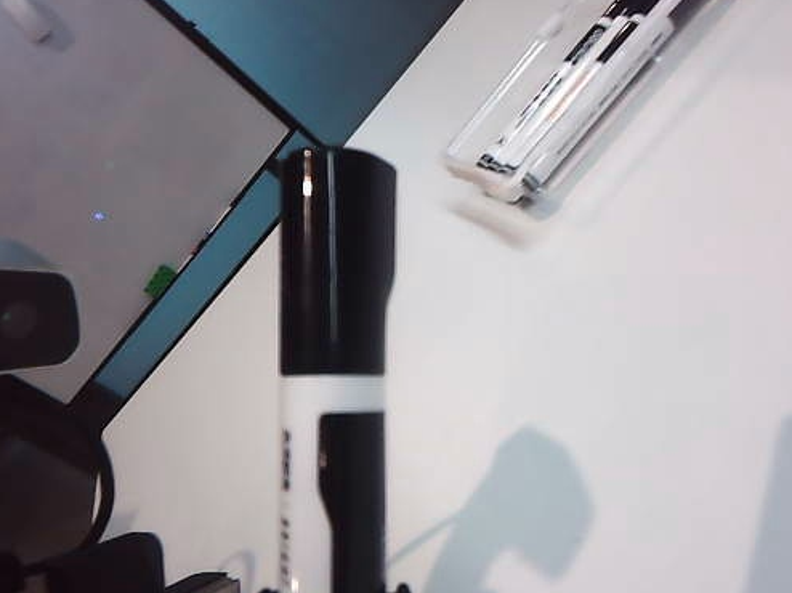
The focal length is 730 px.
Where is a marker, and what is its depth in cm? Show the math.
Position in the image: (337, 189)
Edges: (283, 435), (383, 437)
Span in pixels = sqrt((383 - 283)**2 + (437 - 435)**2) = 100 px
True span ~ 1.4 cm
Depth = focal length * true span / span in pixels = 730 * 1.4 / 100 = 10.2 cm
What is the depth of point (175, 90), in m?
2.265
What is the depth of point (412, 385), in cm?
37.0
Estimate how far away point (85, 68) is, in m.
2.144
